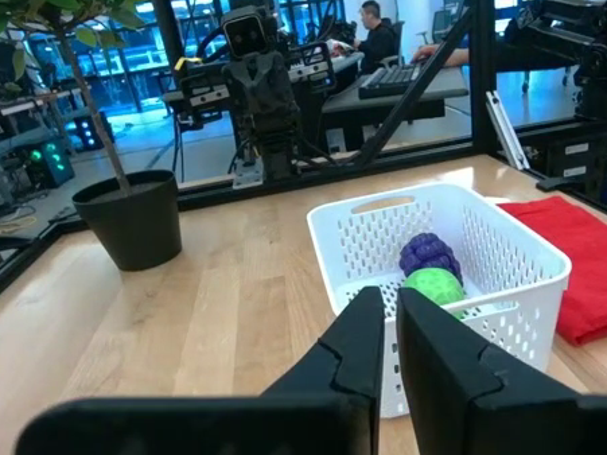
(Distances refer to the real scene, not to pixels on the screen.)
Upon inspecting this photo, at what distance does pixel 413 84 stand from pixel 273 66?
0.29 m

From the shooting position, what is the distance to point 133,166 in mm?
3969

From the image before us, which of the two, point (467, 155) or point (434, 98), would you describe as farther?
point (434, 98)

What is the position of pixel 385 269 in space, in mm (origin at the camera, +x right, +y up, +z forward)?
(85, -44, 442)

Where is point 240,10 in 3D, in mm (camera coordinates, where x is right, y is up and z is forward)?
(-75, 264, 545)

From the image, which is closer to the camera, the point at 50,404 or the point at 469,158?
the point at 50,404

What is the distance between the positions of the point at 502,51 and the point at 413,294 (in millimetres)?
795

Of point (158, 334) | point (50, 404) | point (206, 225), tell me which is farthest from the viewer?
point (206, 225)

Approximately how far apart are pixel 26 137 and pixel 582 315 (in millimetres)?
4990

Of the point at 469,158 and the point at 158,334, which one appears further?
the point at 469,158

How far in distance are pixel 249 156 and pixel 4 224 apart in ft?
11.97

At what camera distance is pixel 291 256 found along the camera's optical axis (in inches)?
20.65

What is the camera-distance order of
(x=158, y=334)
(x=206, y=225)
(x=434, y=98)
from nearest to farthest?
(x=158, y=334) < (x=206, y=225) < (x=434, y=98)

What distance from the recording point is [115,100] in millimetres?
4364

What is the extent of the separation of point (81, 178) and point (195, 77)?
14.890 feet

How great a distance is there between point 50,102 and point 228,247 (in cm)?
502.2

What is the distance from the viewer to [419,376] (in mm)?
82

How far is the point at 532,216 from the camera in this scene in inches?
18.21

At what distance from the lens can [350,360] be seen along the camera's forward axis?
6.9 centimetres

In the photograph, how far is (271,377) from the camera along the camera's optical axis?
1.123 ft

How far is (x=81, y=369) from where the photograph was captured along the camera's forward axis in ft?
1.33

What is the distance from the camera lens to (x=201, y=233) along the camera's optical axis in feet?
2.11

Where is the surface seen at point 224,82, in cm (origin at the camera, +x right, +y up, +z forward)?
(-9.5, 17.6, 54.8)
